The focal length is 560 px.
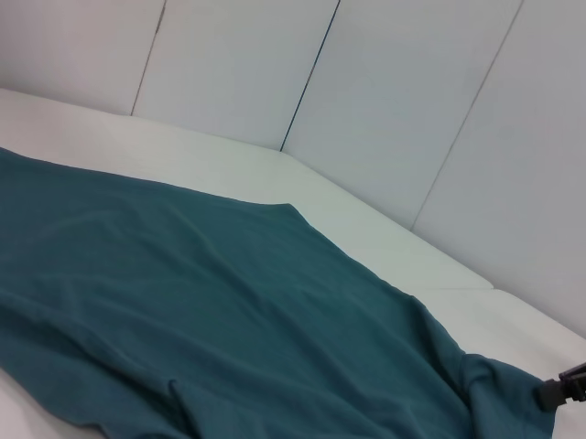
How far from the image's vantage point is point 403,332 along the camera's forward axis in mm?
560

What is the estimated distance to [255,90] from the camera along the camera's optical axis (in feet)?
3.845

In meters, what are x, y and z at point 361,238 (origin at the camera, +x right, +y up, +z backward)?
(0.114, -0.023, -0.863)

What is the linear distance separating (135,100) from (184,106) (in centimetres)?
10.2

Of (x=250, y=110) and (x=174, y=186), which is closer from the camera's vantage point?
(x=174, y=186)

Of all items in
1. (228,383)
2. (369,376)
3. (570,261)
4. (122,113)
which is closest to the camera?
(228,383)

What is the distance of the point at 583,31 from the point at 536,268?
0.377 m

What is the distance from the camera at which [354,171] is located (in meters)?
1.157

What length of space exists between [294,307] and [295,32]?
2.674 ft

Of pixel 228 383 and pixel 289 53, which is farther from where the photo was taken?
pixel 289 53

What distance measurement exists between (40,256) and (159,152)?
44.7 cm

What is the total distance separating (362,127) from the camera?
1.154m

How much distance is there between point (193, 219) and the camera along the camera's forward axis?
0.638 m

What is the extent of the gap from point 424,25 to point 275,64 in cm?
30.8

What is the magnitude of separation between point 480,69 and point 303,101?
1.347ft

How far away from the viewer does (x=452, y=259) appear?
975 millimetres

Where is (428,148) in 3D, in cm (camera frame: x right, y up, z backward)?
(26.5, 14.1, -104.6)

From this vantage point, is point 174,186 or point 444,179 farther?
point 444,179

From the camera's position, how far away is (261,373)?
0.397 m

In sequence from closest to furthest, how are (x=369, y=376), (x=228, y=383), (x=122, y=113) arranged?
(x=228, y=383) < (x=369, y=376) < (x=122, y=113)

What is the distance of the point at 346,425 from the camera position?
375mm

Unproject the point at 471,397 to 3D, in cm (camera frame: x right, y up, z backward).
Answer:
(15.5, -14.7, -47.5)

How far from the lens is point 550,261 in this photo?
882 millimetres
